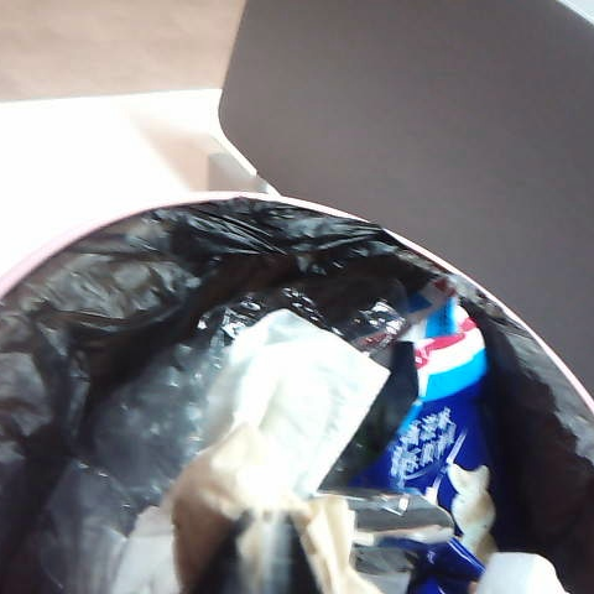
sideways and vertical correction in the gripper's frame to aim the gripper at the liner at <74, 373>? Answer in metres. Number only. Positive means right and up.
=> [-0.071, -0.036]
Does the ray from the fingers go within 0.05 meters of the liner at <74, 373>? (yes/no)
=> no
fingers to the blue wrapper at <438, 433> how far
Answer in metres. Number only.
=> 0.143
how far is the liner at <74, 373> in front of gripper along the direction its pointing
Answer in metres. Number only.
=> 0.079
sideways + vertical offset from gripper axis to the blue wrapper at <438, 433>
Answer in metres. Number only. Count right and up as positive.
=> [0.056, -0.083]
